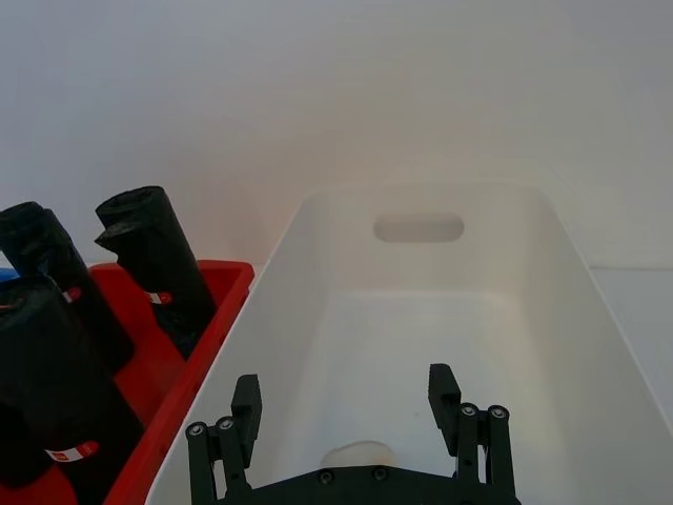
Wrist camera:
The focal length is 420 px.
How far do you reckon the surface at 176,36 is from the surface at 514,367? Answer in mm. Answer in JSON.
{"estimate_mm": 398}
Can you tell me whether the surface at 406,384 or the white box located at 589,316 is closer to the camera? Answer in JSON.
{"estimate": "white box located at 589,316"}
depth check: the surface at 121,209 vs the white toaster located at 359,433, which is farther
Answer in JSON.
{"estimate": null}
